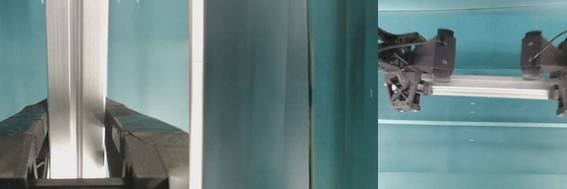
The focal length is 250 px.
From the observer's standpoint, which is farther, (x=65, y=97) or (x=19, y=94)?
(x=19, y=94)

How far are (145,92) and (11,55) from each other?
0.769 ft

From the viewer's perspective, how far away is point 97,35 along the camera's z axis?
4.75 inches

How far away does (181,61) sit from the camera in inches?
16.92

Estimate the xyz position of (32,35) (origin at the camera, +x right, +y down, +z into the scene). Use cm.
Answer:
(-9.9, -9.3, 39.4)

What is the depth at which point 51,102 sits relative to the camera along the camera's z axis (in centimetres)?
12.5

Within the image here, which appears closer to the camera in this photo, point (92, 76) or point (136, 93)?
point (92, 76)

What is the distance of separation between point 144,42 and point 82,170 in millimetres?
321

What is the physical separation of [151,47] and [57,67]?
0.326 meters

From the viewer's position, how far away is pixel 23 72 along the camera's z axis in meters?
0.411

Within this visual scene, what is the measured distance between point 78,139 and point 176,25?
0.339 meters

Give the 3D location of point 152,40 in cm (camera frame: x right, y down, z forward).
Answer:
(9.5, -8.8, 41.8)

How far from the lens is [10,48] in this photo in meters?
0.398

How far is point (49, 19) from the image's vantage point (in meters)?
0.117

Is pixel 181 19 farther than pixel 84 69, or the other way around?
pixel 181 19

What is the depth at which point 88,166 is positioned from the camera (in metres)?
0.137

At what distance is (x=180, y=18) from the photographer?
407mm

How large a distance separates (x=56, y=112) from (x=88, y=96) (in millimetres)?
18

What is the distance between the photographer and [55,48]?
12.0 cm

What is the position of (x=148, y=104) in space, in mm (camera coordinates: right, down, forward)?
(96, 19, 452)

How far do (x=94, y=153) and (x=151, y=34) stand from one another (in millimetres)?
323
